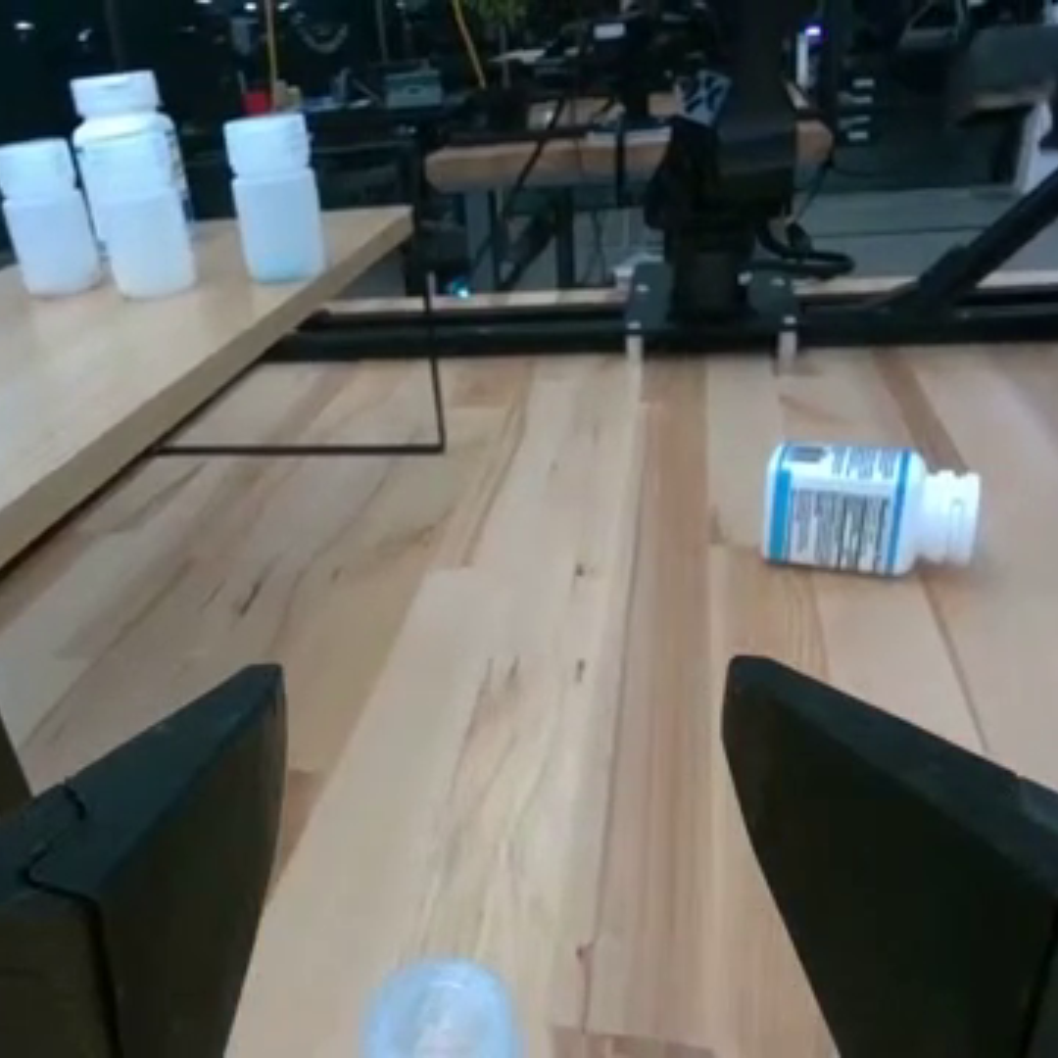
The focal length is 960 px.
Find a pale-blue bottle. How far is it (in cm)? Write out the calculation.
Pixel: (436, 1012)
Opposite edges: (368, 1008), (512, 1008)
Size in pixels = 512 − 368 = 144 px
True size ≈ 2.9 cm
Distance = focal length × true size ÷ size in pixels = 960 × 2.9 ÷ 144 = 19.3 cm
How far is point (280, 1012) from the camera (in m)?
0.260
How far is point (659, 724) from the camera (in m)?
0.347
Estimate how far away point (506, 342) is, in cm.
74.9
